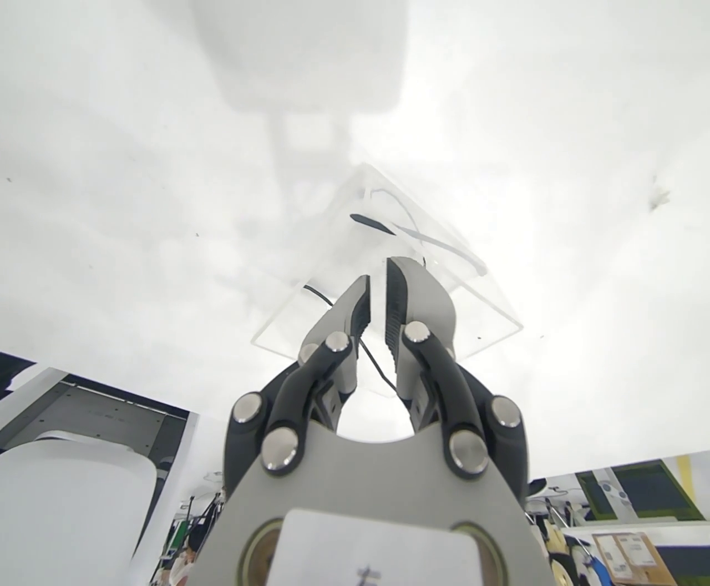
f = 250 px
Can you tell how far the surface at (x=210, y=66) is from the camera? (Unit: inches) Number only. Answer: 3.5
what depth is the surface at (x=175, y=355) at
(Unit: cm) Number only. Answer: 20.1
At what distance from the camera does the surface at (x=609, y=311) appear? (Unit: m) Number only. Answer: 0.165
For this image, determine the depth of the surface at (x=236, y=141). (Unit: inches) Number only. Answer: 4.1
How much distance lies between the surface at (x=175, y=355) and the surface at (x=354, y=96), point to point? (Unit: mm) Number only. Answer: 231
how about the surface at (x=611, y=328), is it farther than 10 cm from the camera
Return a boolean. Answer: True
